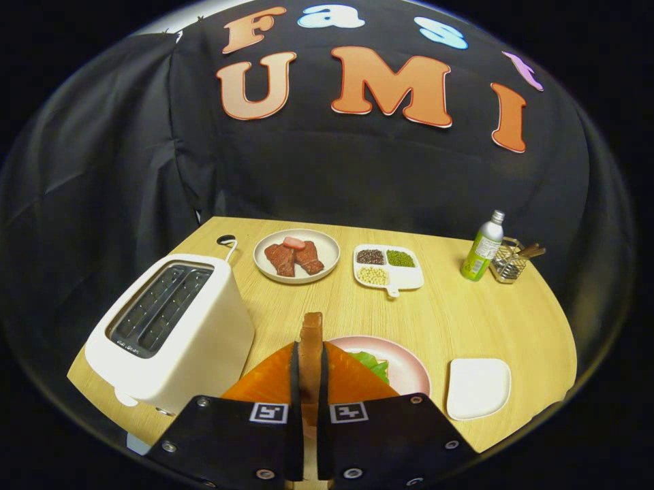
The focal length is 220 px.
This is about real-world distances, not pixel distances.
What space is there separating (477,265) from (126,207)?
44.25 inches

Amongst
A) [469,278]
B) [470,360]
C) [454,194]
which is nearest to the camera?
[470,360]

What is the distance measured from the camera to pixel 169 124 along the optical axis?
0.590 metres

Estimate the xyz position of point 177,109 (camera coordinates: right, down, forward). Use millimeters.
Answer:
(-576, -638, 573)

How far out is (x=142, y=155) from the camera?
552 mm

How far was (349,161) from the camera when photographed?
0.661 meters

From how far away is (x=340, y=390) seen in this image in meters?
0.081

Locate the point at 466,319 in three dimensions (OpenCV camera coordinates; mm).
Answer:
(284, 165, 360)

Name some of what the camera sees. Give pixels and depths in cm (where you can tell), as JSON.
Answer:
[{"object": "white tray", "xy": [478, 387]}, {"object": "pink plate", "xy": [410, 371], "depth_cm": 25.5}, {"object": "white toaster", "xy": [172, 327]}, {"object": "wire basket", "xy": [509, 262]}, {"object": "green bottle", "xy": [482, 249], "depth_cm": 42.2}, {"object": "table", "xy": [462, 320], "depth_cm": 35.9}]

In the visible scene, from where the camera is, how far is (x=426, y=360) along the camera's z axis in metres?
0.286

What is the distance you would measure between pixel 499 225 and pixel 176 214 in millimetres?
1082

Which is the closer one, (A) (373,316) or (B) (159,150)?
(A) (373,316)

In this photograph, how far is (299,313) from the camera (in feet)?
1.216

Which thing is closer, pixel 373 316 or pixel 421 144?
pixel 373 316

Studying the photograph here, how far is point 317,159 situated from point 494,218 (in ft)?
1.814

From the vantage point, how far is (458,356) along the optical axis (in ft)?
0.933

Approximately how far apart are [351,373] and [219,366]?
0.559 ft

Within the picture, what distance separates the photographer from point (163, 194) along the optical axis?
689mm
